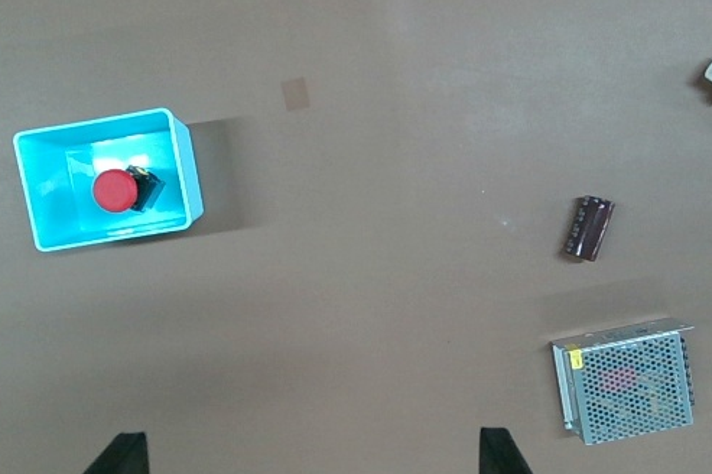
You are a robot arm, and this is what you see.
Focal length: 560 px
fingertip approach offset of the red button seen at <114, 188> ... 33.0 centimeters
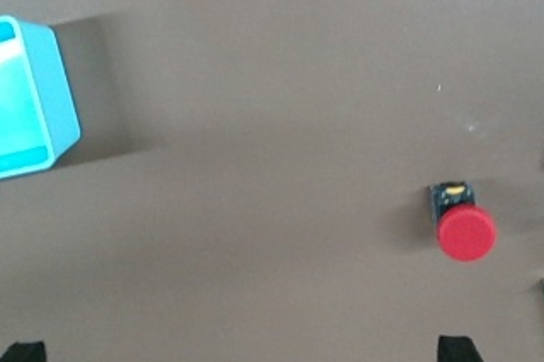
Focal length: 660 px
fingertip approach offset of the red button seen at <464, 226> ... 26.9 centimeters
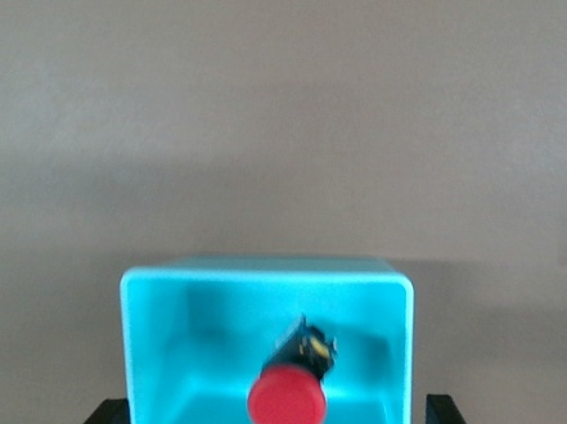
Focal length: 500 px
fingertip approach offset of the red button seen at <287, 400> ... 7.1 centimeters
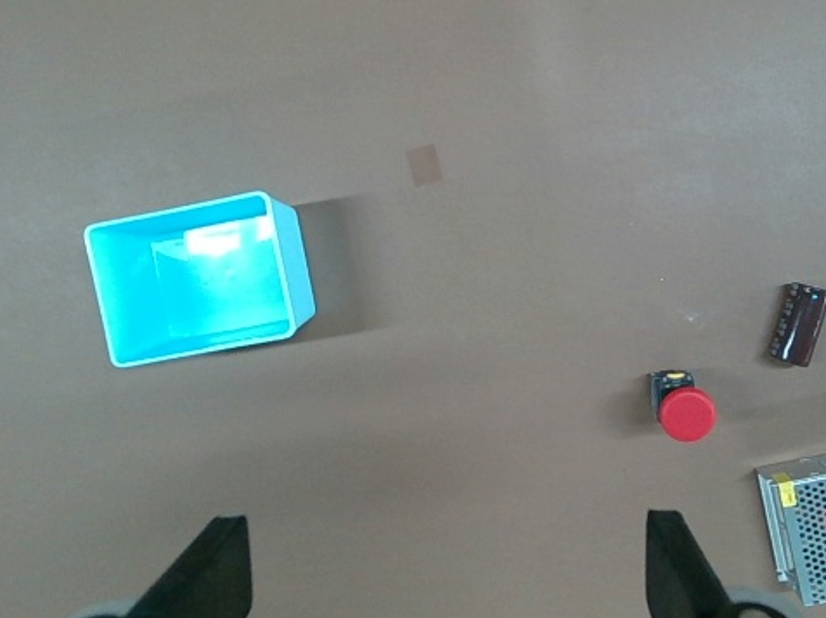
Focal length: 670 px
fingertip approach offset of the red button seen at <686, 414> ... 29.8 centimeters
